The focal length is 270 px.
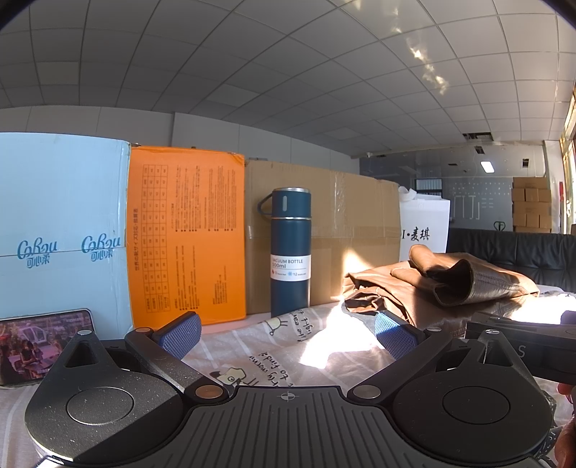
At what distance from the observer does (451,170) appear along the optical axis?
5.077 metres

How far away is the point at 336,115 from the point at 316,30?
197.3cm

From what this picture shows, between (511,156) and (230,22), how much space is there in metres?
5.342

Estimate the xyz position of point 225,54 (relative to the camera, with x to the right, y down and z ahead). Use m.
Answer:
(-0.650, -1.954, 2.142)

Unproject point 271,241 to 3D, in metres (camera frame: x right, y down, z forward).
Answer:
(-0.028, -0.011, 0.422)

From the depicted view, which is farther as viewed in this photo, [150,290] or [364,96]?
[364,96]

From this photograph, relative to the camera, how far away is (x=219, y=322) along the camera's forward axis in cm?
42.0

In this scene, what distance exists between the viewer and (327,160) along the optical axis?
539.7 centimetres

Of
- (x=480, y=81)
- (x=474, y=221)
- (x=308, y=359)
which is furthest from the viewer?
(x=474, y=221)

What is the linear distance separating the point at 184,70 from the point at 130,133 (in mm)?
1370

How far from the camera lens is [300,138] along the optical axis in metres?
4.820

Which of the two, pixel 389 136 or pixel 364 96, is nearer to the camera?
pixel 364 96

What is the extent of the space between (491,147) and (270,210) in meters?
5.315

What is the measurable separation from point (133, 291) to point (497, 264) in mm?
1773

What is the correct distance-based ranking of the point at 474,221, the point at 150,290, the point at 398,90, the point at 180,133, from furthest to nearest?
1. the point at 474,221
2. the point at 180,133
3. the point at 398,90
4. the point at 150,290

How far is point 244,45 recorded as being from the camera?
200.5 cm

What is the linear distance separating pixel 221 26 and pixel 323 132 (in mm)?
3074

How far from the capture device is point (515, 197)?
2697mm

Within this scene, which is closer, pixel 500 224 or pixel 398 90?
pixel 398 90

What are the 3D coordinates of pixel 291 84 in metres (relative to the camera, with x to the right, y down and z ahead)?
(0.018, -1.997, 2.848)

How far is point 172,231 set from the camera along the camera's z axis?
37.4cm

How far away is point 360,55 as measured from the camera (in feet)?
6.938

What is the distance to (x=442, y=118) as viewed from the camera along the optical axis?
10.720ft
